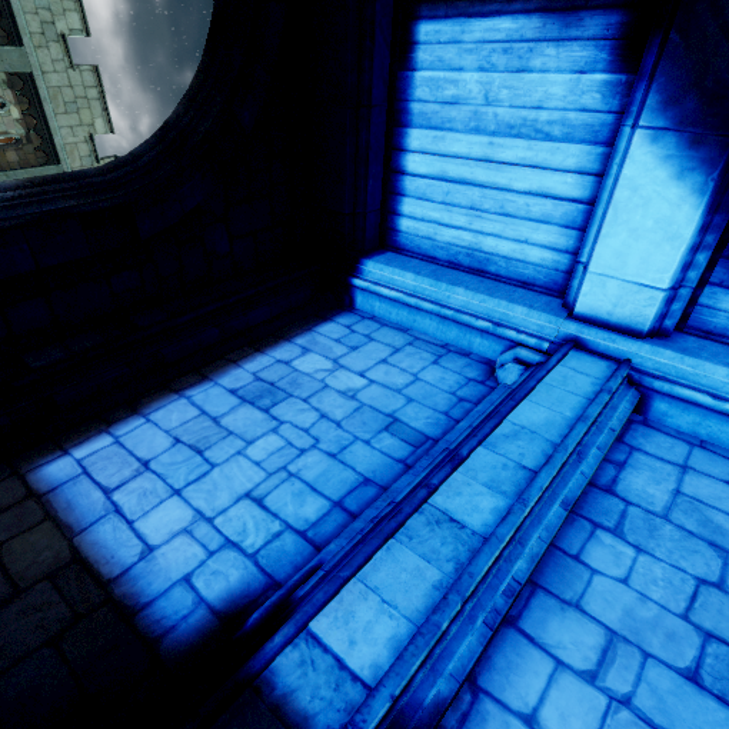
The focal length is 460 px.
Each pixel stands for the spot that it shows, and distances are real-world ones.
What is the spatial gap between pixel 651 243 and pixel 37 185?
477 cm

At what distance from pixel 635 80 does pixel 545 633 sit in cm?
381

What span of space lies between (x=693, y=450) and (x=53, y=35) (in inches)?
774

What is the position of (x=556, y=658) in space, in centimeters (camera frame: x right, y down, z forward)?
(97, 150, 229)

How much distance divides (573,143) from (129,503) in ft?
15.3

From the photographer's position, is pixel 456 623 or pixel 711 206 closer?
pixel 456 623

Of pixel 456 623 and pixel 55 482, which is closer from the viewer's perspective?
pixel 456 623

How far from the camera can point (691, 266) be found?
3844 mm

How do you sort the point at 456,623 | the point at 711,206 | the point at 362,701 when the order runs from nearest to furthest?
1. the point at 362,701
2. the point at 456,623
3. the point at 711,206

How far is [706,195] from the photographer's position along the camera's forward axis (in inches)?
138

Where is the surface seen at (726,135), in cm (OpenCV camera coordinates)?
(234, -147, 333)

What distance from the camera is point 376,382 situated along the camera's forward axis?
433cm

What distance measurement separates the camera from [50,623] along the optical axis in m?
2.23

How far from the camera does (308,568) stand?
8.36 ft

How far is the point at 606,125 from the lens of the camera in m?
4.15

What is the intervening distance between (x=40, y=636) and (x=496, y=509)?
257 centimetres

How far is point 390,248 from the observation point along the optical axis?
597cm

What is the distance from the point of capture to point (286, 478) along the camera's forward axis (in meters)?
3.23

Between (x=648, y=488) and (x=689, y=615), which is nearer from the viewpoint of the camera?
(x=689, y=615)

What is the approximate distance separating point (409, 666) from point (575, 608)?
1195mm

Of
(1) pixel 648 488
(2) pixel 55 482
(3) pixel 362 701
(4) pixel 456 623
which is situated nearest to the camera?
(3) pixel 362 701

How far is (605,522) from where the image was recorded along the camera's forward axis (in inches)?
121

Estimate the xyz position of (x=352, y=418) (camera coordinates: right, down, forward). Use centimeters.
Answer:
(-11, 47, 386)
